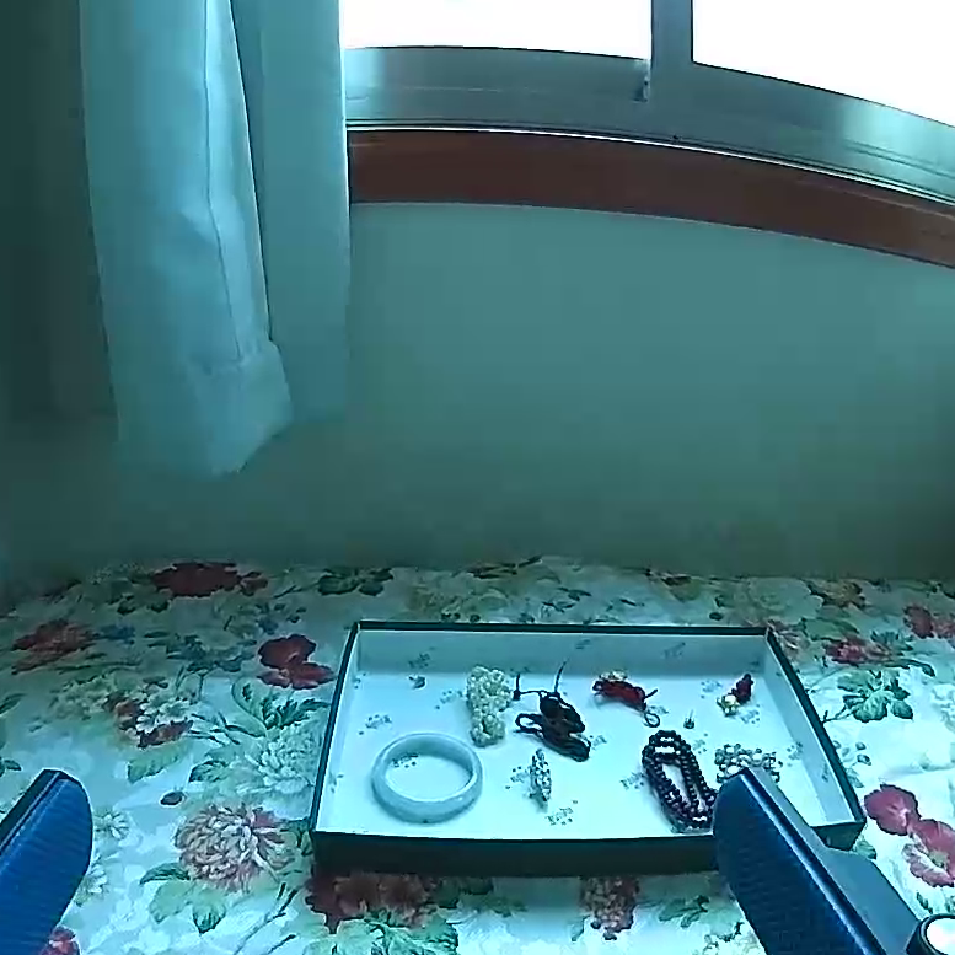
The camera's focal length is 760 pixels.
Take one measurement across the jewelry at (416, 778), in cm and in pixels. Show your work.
Physical size ≈ 7.1 cm
Edges: (371, 778), (481, 778)
Size in the image = 481 - 371 = 110 px
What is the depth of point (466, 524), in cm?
79.1
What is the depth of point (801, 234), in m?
0.619
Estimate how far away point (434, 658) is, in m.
0.579
